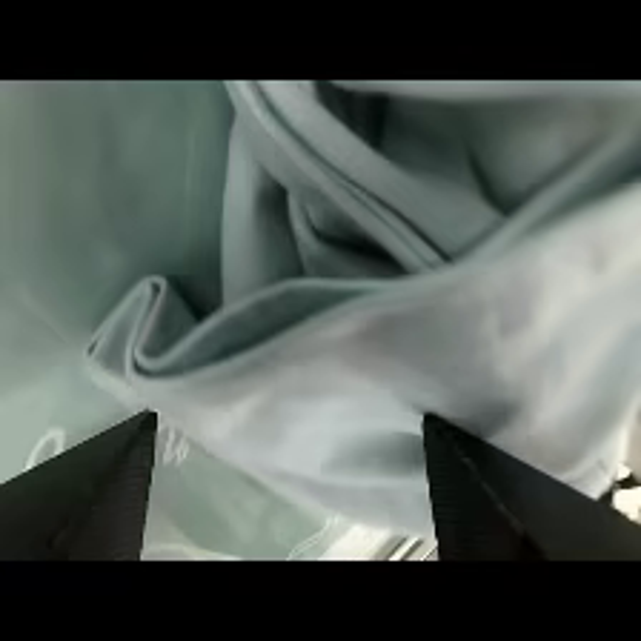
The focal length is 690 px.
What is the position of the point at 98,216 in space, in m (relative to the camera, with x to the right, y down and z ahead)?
(-0.043, -0.025, 0.149)

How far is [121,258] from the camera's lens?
0.512ft

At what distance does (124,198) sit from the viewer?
0.150 meters

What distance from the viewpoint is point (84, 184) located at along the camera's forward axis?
0.471ft

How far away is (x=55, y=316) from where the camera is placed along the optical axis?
0.503 feet

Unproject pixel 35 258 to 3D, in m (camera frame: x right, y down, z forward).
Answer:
(-0.055, -0.015, 0.144)

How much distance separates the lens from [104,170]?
145mm

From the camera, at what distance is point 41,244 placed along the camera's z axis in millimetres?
144

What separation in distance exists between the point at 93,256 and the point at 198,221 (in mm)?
25

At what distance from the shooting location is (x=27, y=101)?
129 millimetres

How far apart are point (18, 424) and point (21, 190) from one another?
2.23 inches

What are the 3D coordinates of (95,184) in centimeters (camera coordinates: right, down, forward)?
(-4.3, -3.1, 14.5)

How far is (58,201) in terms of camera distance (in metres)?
0.142

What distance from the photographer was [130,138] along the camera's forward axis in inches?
5.72

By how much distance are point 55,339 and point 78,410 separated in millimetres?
22

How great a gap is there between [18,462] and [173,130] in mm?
87

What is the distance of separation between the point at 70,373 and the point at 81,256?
0.030 metres
